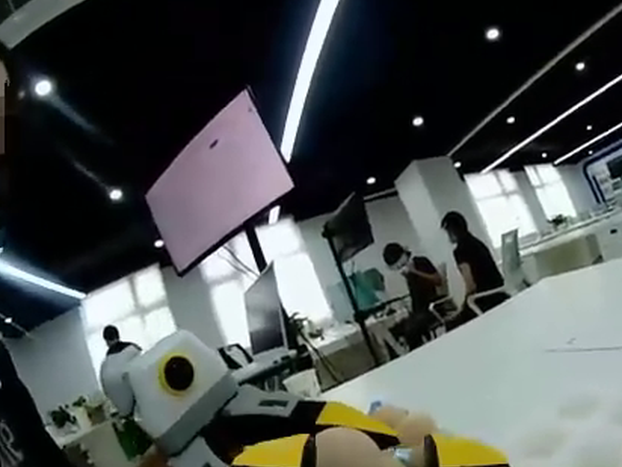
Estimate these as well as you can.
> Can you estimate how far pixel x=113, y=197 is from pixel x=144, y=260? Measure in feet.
About 6 ft
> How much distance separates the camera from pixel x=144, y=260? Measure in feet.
About 16 ft
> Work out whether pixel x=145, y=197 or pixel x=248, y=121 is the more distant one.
Pixel x=145, y=197
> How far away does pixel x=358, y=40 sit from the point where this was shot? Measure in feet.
About 8 ft
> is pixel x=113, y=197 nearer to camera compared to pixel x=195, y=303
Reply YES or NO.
YES
